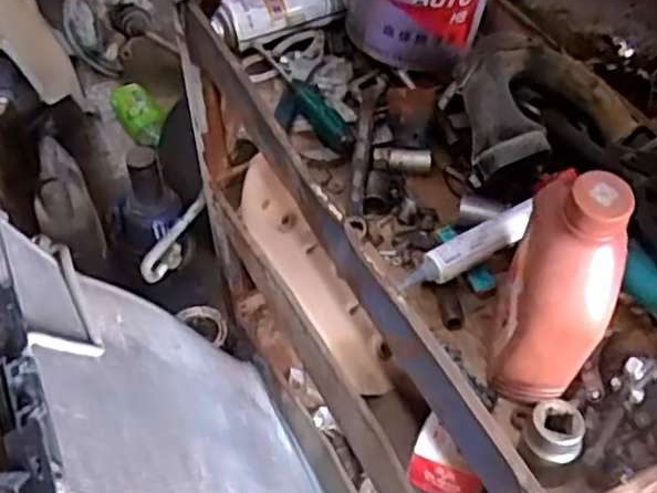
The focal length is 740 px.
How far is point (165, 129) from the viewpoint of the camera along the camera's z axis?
1775mm

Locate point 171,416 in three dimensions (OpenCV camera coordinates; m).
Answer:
(-0.197, 0.214, 0.956)

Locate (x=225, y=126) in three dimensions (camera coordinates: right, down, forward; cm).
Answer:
(-15.3, -17.9, 110.9)

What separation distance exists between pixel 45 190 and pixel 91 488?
761 mm

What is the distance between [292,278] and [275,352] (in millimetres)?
317

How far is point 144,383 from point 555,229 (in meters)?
0.63

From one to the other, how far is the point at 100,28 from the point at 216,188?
104.7cm

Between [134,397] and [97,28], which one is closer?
[134,397]

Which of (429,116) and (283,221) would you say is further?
(283,221)

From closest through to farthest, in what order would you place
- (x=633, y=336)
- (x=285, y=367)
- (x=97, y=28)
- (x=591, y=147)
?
(x=633, y=336)
(x=591, y=147)
(x=285, y=367)
(x=97, y=28)

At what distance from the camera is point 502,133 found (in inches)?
28.33

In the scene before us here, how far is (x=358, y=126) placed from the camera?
82.3 cm

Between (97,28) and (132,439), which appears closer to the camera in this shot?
(132,439)

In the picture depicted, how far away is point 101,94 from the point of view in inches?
76.26

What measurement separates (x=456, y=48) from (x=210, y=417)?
597mm

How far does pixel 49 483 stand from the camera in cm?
65.5

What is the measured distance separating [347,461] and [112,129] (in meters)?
1.09

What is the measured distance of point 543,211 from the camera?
511 mm

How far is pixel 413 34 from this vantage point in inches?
32.96

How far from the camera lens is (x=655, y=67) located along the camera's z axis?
79.97 inches

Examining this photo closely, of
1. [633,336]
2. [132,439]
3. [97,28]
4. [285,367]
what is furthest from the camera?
[97,28]

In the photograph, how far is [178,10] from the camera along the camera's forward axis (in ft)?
2.90

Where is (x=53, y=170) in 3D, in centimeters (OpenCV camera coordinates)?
(-49.7, -13.9, 136.9)
